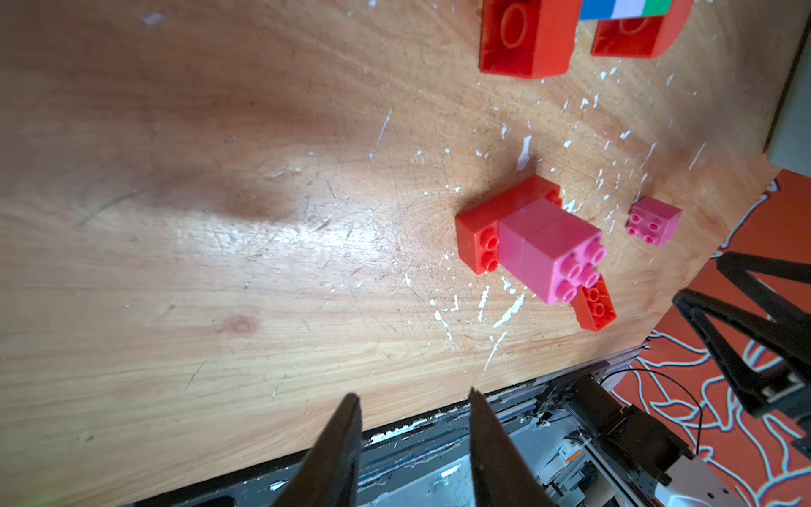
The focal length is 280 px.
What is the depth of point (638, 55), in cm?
13.4
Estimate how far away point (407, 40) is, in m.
0.107
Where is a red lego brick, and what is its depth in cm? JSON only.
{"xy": [528, 28], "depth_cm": 10.2}
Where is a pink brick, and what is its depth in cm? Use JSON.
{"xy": [550, 249], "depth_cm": 13.3}
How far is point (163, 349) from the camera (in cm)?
12.0
